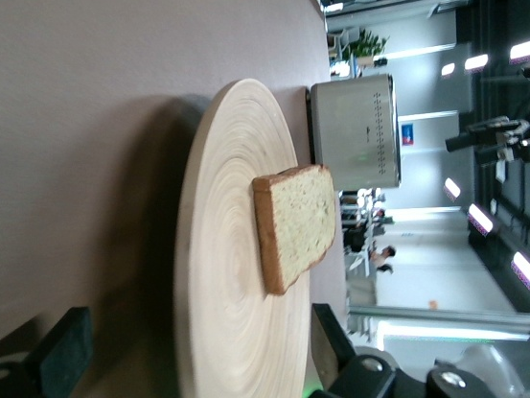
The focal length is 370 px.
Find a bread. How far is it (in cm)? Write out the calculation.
Position in the image: (294, 200)
Opposite edges: (290, 169), (303, 271)
Apparent span = sqrt((303 - 290)**2 + (271 - 169)**2) = 103 px
Actual span ~ 10.9 cm
Distance = focal length * actual span / apparent span = 370 * 10.9 / 103 = 39.2 cm
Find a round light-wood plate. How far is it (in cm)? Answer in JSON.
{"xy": [241, 335], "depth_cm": 29.7}
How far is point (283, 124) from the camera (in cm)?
40.0
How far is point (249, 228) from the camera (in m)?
0.332
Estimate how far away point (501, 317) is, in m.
1.318
